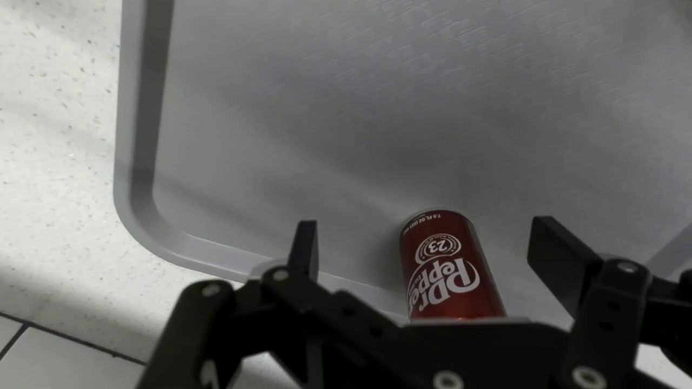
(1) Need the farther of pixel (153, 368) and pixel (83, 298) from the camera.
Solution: pixel (83, 298)
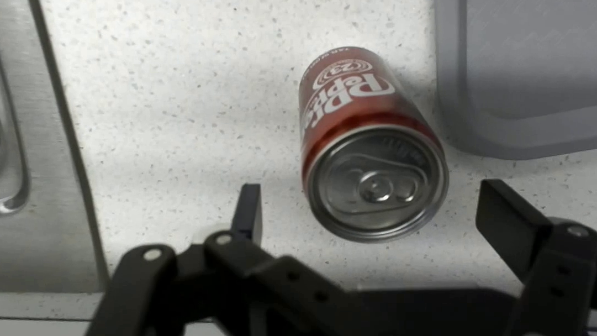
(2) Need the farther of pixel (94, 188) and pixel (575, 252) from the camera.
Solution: pixel (94, 188)
